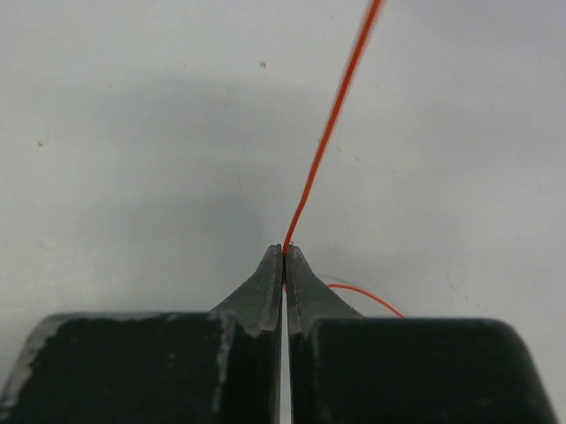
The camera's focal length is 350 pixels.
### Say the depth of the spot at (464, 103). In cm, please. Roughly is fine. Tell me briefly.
Roughly 29 cm.

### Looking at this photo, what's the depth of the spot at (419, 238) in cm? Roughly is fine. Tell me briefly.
Looks like 26 cm.

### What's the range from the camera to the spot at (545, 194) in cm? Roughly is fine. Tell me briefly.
Somewhere near 34 cm.

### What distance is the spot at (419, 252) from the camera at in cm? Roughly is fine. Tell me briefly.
Approximately 26 cm.

